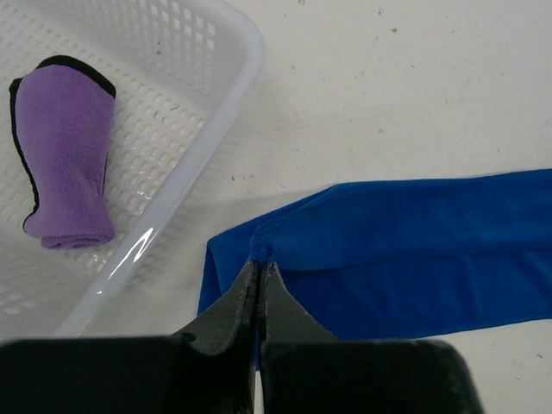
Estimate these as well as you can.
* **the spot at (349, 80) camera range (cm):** 35.2
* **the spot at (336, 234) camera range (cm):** 30.0
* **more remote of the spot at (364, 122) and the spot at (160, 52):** spot at (364, 122)
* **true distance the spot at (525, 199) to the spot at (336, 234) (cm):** 20.8
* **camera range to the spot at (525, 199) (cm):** 34.1
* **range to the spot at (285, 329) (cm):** 7.6
